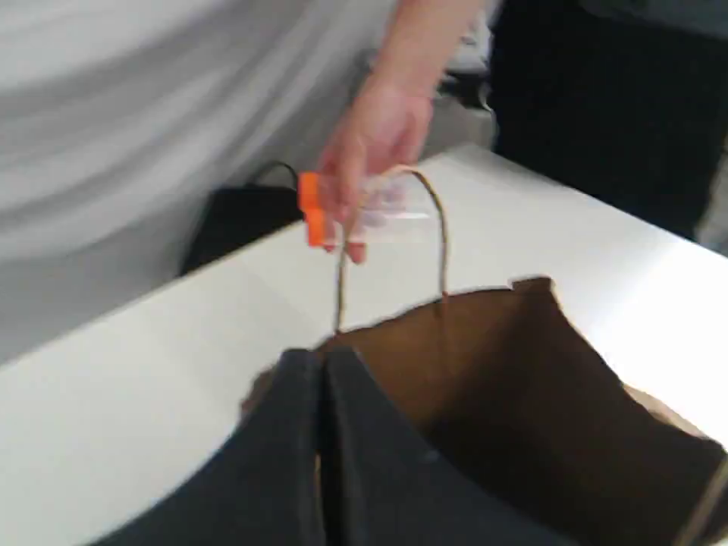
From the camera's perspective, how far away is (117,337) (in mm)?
729

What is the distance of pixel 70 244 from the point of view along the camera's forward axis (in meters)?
0.632

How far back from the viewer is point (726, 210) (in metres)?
2.274

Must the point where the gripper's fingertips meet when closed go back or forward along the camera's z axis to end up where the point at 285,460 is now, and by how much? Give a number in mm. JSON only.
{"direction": "back", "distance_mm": 43}

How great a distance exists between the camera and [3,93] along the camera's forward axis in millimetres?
484

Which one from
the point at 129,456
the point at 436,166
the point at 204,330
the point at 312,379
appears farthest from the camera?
the point at 436,166

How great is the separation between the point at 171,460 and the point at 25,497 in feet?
0.412

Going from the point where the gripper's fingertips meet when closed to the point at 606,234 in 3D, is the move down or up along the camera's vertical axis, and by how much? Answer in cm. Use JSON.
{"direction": "up", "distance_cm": 7.1}

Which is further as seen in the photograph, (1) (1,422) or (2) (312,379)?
(1) (1,422)

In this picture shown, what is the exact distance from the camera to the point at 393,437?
0.088 m

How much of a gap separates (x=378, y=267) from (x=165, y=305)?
253mm

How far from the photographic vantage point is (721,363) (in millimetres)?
718

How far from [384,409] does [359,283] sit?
0.702 metres

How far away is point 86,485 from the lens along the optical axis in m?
0.595

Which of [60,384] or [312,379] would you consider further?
[60,384]

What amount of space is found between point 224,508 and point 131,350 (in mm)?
691

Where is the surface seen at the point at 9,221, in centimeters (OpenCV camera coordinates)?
(-30.5, -4.4, 57.0)

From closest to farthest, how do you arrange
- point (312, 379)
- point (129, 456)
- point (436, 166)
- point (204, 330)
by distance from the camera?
point (312, 379) → point (129, 456) → point (204, 330) → point (436, 166)

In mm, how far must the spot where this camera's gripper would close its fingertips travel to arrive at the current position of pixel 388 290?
670

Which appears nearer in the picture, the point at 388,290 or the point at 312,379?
the point at 312,379

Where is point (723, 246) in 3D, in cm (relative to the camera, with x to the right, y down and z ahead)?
(106.3, -8.1, 213.3)

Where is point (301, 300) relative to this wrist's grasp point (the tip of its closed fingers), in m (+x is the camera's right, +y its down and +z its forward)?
(-0.064, 0.009, 0.657)

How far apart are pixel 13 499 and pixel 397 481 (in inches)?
24.32

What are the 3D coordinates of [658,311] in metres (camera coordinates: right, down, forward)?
(0.317, 0.040, 0.775)

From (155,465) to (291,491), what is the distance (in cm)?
58.7

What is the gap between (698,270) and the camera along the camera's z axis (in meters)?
0.827

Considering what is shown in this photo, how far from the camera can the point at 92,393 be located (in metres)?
0.672
